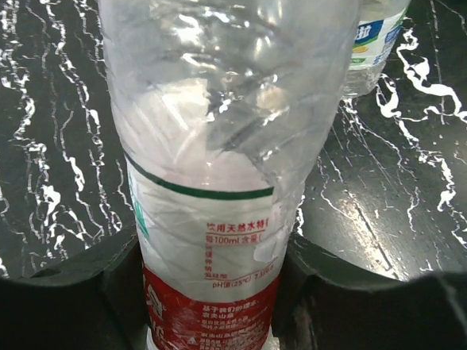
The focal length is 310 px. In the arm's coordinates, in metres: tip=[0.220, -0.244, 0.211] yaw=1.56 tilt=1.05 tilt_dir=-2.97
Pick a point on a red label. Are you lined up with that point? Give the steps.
Red label: at (192, 330)
Spot straight below the gripper: (210, 215)
Gap right in the image ≈ 0.013 m, after correcting for the viewing angle (in raw pixels, the point is left of the landing spot)
Gap up in the image ≈ -0.034 m
Image right, in the arm's axes = (cos(yaw), sin(yaw)) = (cos(1.56), sin(1.56)) = (0.011, 1.000)
Image up, in the arm's axes = (-sin(yaw), cos(yaw)) = (-1.000, 0.011)
Move = gap right × image right + gap up × image up = 0.013 × (0.011, 1.000) + (-0.034) × (-1.000, 0.011) = (0.034, 0.013) m
Target = tip + move = (0.220, -0.244) + (0.034, 0.013) = (0.254, -0.231) m
Length of the move = √(0.034² + 0.013²) = 0.036 m
Lined up (within 0.02 m)? 0.036 ≥ 0.02, so no
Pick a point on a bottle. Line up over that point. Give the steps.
Bottle: at (225, 71)
Spot straight below the gripper: (210, 215)
Gap right in the image ≈ 0.031 m
Gap up in the image ≈ 0.028 m
Image right, in the arm's axes = (cos(yaw), sin(yaw)) = (cos(1.56), sin(1.56)) = (0.011, 1.000)
Image up, in the arm's axes = (-sin(yaw), cos(yaw)) = (-1.000, 0.011)
Move = gap right × image right + gap up × image up = 0.031 × (0.011, 1.000) + 0.028 × (-1.000, 0.011) = (-0.028, 0.031) m
Target = tip + move = (0.220, -0.244) + (-0.028, 0.031) = (0.192, -0.213) m
Length of the move = √((-0.028)² + 0.031²) = 0.042 m
Lined up before moving (within 0.02 m)? 0.042 ≥ 0.02, so no
